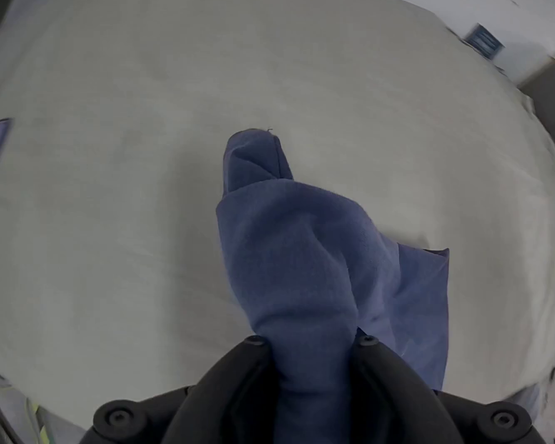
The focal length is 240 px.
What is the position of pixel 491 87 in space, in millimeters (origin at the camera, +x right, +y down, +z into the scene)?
(611, -411, 417)

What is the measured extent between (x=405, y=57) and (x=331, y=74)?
0.21 m

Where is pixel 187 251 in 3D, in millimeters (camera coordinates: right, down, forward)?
(-67, 22, 168)

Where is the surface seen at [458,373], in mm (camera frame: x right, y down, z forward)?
(209, 186, 185)

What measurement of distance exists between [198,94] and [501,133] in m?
0.59

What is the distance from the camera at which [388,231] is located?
0.679 feet

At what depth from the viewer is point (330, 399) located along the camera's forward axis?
0.07 m

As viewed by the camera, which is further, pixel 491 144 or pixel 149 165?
pixel 491 144

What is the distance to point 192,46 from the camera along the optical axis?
21.9cm

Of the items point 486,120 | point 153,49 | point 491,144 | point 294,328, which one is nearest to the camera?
point 294,328

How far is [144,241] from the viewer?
16.3 cm

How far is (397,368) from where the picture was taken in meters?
0.06

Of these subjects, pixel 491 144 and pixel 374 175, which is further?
pixel 491 144

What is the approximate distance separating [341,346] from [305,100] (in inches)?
8.97

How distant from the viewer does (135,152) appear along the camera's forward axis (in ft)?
0.58

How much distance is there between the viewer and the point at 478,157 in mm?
282

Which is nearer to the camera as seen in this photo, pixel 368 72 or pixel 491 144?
pixel 368 72

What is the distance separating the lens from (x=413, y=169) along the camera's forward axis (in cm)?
23.6

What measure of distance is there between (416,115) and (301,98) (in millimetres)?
173

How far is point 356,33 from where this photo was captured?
0.982 ft

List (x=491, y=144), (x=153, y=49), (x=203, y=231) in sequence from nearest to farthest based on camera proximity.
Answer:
(x=203, y=231) → (x=153, y=49) → (x=491, y=144)

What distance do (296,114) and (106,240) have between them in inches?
8.01

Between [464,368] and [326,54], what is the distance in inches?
17.46
